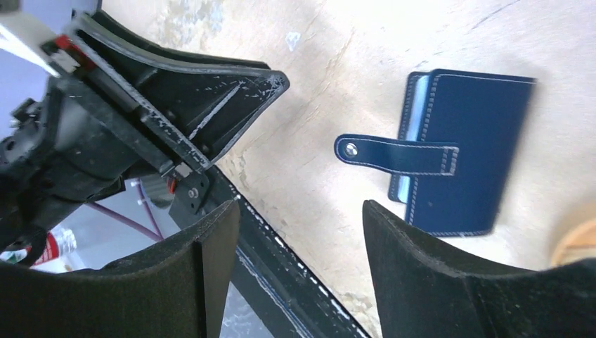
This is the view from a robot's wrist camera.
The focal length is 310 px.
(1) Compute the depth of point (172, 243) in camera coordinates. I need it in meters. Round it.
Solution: about 0.09 m
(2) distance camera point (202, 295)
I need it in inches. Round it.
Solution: about 4 in
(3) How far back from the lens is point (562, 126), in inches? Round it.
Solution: about 7 in
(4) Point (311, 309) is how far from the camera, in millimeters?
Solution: about 338 mm
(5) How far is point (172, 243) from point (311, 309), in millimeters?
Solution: about 283 mm
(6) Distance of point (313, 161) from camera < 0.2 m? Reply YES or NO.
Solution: NO
